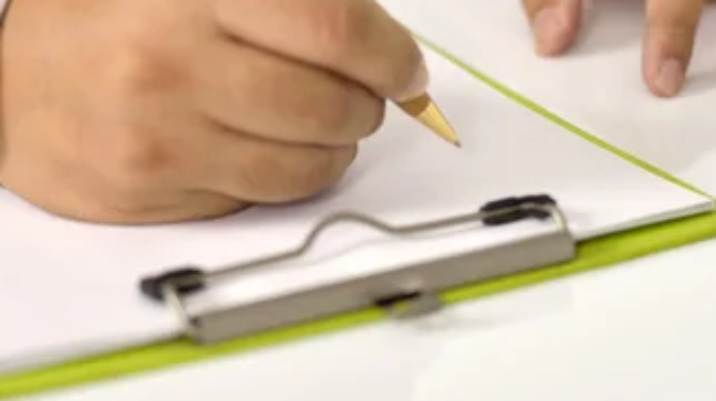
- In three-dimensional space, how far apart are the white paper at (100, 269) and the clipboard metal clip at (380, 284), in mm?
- Approx. 71 mm
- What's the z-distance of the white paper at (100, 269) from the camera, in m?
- Approx. 0.59 m
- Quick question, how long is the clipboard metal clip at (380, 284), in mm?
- Approx. 108 mm
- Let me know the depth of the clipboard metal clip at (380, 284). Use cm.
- Approx. 59 cm
